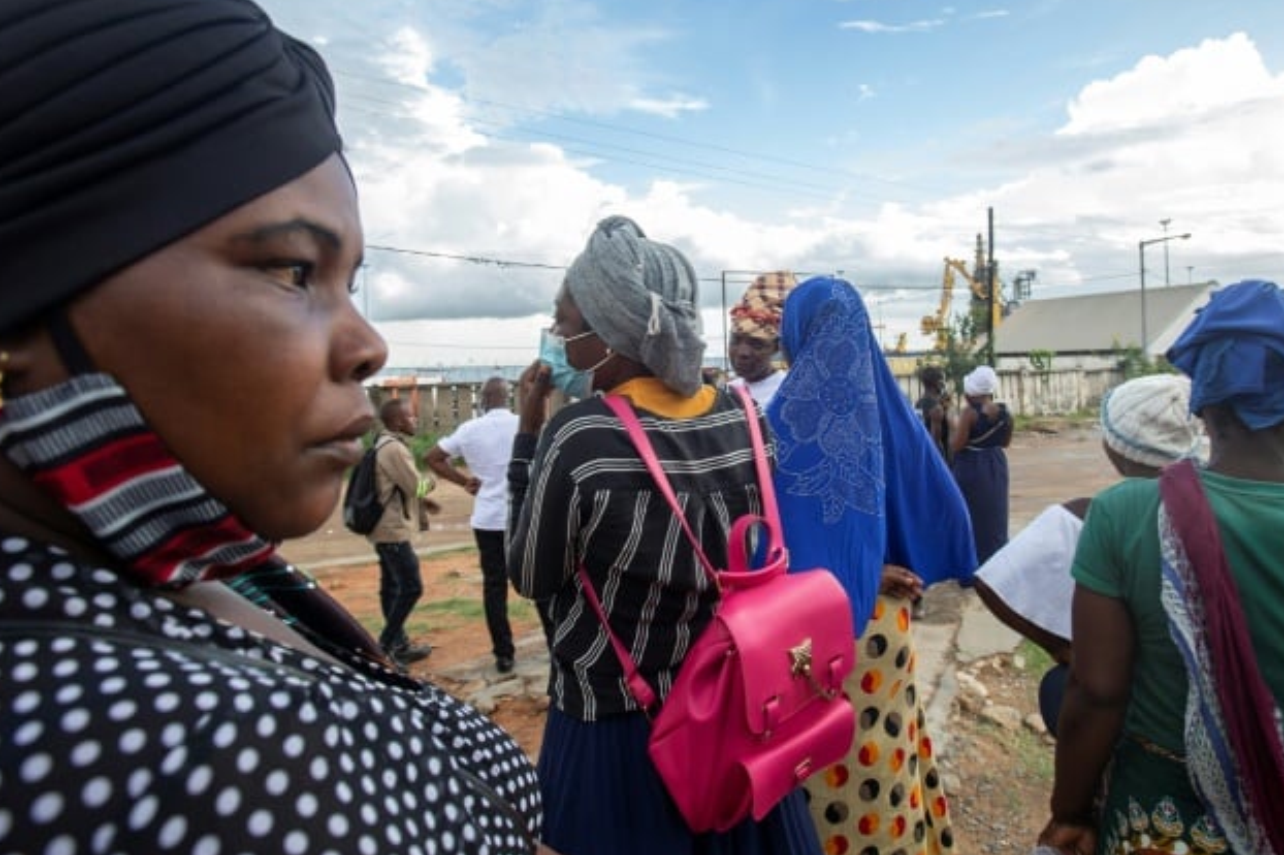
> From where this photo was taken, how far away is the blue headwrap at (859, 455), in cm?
175.9
